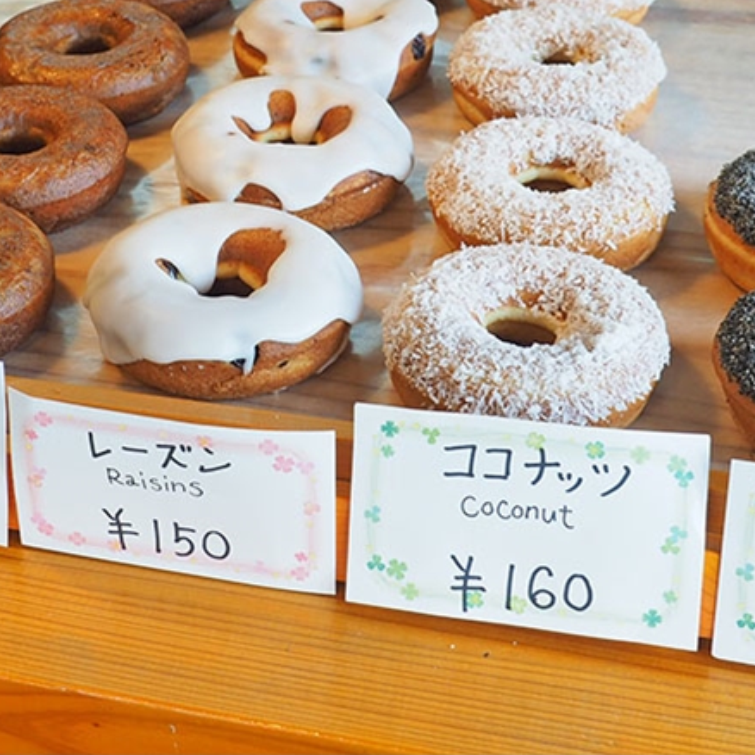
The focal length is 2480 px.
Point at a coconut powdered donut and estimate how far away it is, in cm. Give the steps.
Position in the image: (526, 335)
Edge pixels: (381, 324), (671, 349)
Size in pixels = √((671 − 381)² + (349 − 324)²) = 291 px
Real size ≈ 8.2 cm
Distance from the camera = focal length × real size ÷ size in pixels = 2480 × 8.2 ÷ 291 = 69.9 cm
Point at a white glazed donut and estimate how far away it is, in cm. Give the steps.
Position in the image: (209, 316)
Edge pixels: (85, 302), (361, 299)
Size in pixels = √((361 − 85)² + (302 − 299)²) = 276 px
Real size ≈ 8.1 cm
Distance from the camera = focal length × real size ÷ size in pixels = 2480 × 8.1 ÷ 276 = 72.8 cm
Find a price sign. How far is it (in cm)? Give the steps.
Position in the image: (528, 524)
Edge pixels: (350, 495), (700, 549)
Size in pixels = √((700 − 350)² + (549 − 495)²) = 354 px
Real size ≈ 9.1 cm
Distance from the camera = focal length × real size ÷ size in pixels = 2480 × 9.1 ÷ 354 = 63.8 cm
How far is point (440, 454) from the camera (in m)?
0.64
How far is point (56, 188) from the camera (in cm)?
79.9
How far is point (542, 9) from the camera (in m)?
0.89
